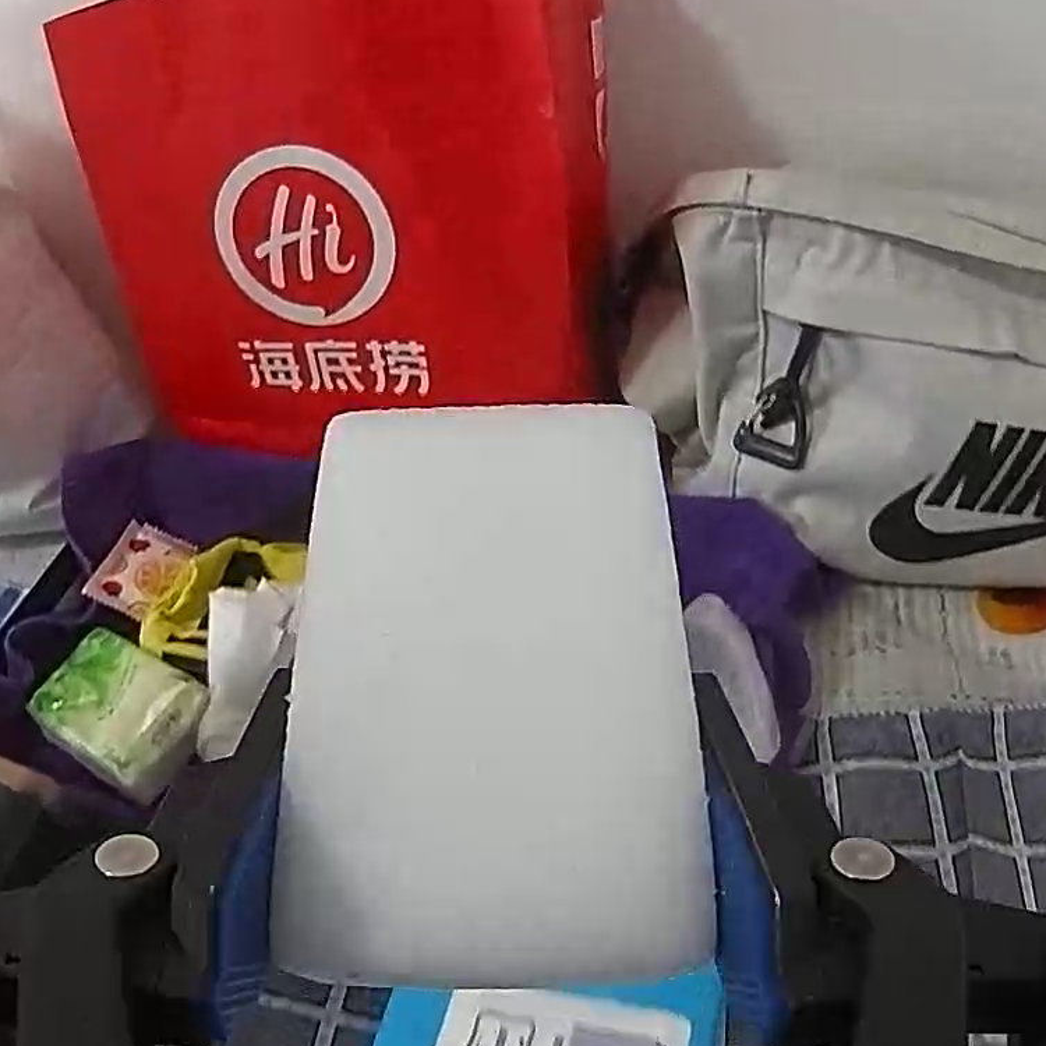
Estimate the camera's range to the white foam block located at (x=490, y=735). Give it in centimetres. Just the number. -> 9.8
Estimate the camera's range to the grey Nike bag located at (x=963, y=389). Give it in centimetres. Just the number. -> 31.4
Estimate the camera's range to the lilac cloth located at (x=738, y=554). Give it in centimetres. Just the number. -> 35.5
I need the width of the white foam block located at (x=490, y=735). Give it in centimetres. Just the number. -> 5.0
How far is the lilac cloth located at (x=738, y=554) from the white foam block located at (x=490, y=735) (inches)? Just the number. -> 10.9
